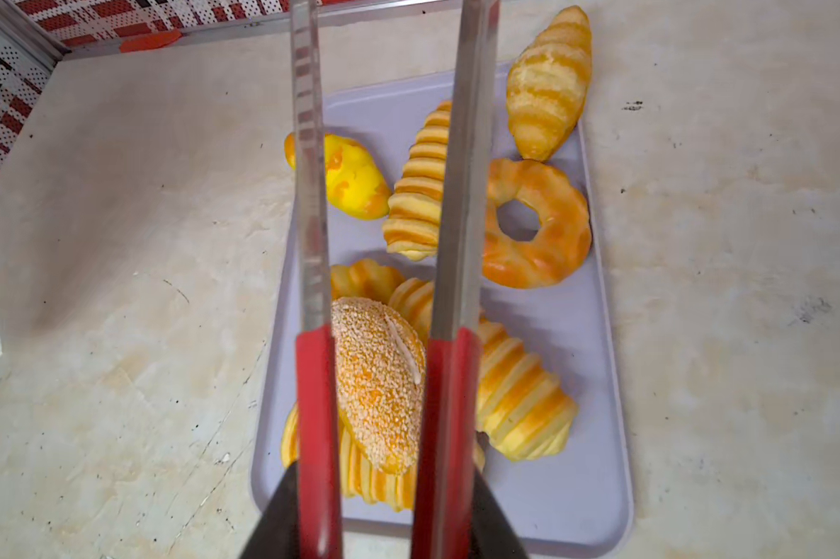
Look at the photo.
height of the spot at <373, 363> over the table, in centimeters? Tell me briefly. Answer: Its height is 9.6 centimetres.
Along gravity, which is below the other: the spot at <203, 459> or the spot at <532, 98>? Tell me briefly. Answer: The spot at <203, 459> is lower.
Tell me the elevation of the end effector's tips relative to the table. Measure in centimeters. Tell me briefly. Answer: The drop is 27.0 centimetres.
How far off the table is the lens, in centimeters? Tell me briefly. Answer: It's 37.2 centimetres up.
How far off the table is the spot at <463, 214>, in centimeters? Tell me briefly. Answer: Its height is 30.2 centimetres.
